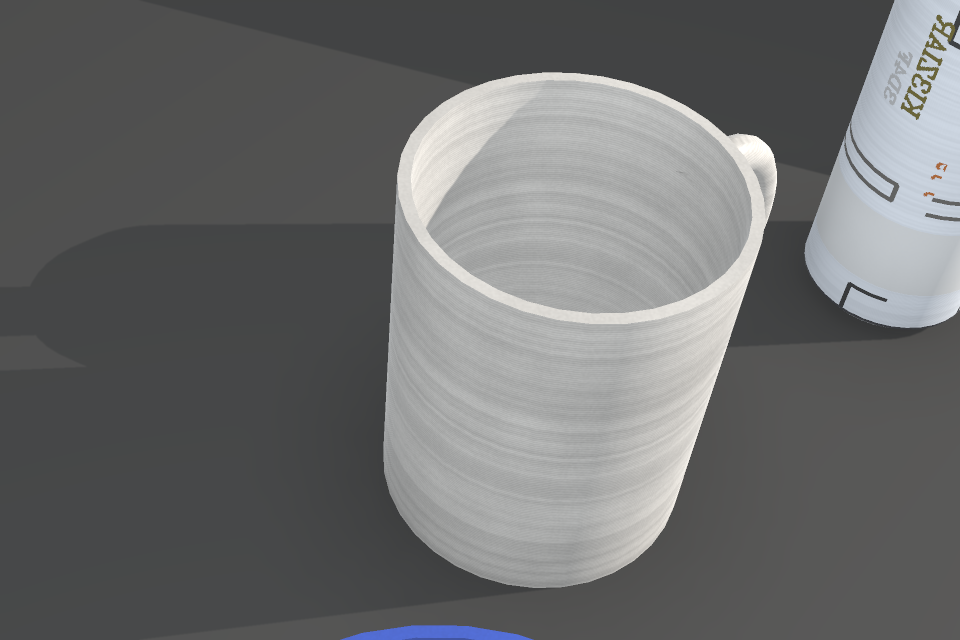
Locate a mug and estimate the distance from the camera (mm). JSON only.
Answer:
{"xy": [541, 391], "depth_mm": 293}

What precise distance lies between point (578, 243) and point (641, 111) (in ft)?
0.164

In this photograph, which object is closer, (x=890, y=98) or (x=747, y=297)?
(x=890, y=98)

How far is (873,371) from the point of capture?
0.412 metres

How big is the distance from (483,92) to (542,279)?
0.242 feet

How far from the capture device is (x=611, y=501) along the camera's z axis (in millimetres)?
327

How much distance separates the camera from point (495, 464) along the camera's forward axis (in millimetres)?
316

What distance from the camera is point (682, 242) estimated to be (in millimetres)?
346

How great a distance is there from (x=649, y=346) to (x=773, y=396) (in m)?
0.130

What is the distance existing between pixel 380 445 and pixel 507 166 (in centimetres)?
8.8

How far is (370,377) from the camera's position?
394 millimetres

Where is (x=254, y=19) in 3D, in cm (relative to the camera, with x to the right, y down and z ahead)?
(-8.4, -11.2, 50.5)

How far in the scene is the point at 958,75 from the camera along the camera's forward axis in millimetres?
352

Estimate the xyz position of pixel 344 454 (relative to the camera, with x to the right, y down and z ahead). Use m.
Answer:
(-0.038, 0.037, 0.375)

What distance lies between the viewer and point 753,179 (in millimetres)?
310

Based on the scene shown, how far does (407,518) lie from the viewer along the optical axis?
35.9 centimetres

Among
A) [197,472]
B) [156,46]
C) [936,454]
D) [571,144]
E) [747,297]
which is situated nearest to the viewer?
[571,144]

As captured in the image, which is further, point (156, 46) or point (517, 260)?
point (156, 46)
